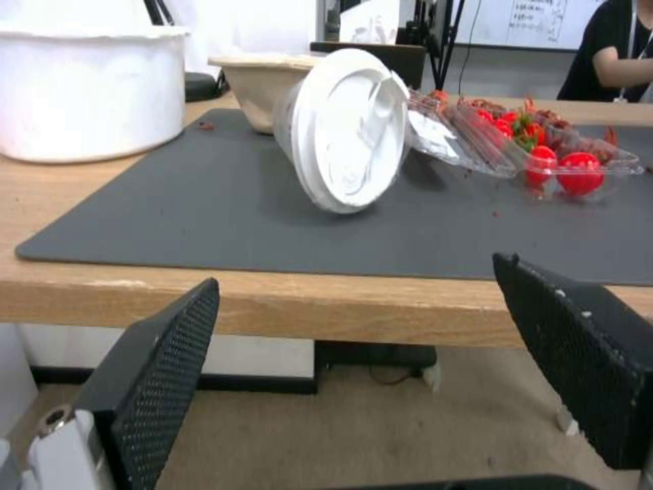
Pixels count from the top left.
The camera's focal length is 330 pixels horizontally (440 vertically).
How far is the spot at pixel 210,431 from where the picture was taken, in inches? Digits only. 41.2
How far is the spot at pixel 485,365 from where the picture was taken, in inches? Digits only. 50.6
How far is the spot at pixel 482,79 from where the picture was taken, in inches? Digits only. 102.9
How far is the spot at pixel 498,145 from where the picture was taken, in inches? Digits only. 12.5
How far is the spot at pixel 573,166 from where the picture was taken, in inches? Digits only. 10.9
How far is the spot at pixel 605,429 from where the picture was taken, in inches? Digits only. 2.9
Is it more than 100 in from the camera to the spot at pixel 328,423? no
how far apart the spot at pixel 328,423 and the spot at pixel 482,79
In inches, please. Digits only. 96.2
